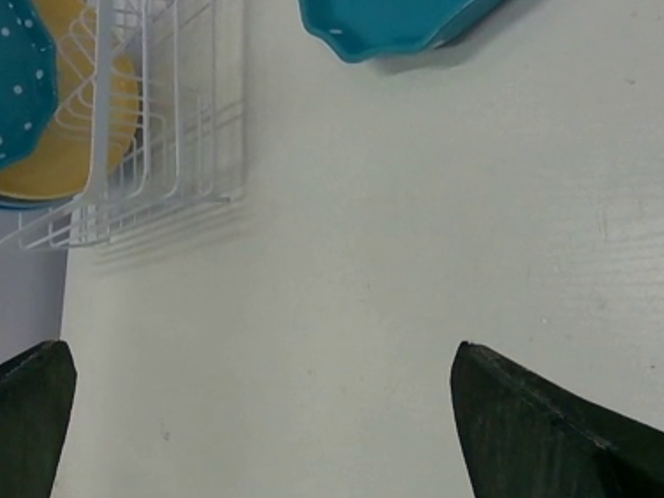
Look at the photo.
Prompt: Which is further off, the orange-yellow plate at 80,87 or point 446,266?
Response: The orange-yellow plate at 80,87.

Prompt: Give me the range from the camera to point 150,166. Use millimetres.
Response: 578 millimetres.

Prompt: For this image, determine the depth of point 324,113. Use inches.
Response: 16.7 inches.

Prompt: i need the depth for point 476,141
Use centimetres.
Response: 33.2 centimetres.

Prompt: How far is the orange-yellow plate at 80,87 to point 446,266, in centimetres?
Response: 39.8 centimetres.

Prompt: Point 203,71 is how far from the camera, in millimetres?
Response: 552 millimetres.

